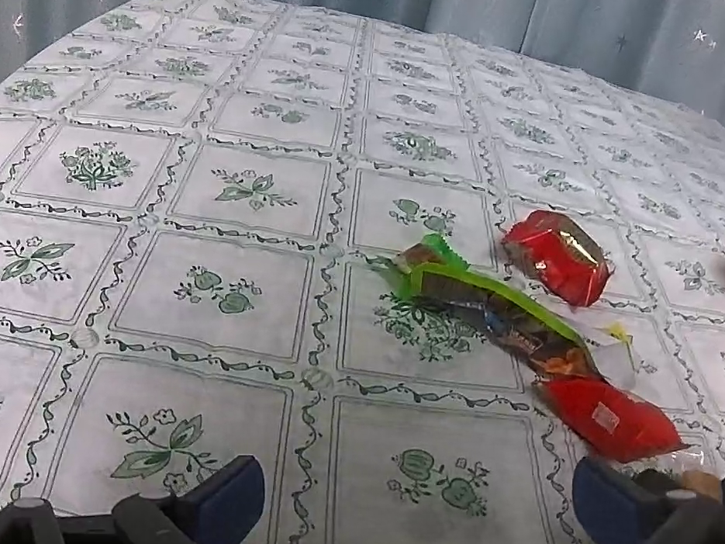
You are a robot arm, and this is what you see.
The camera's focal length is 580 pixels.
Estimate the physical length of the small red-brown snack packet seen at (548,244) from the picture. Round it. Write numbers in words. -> Six centimetres.
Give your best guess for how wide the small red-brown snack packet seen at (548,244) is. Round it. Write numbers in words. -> Four centimetres.
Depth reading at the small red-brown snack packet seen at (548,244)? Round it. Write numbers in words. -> Thirty-one centimetres.
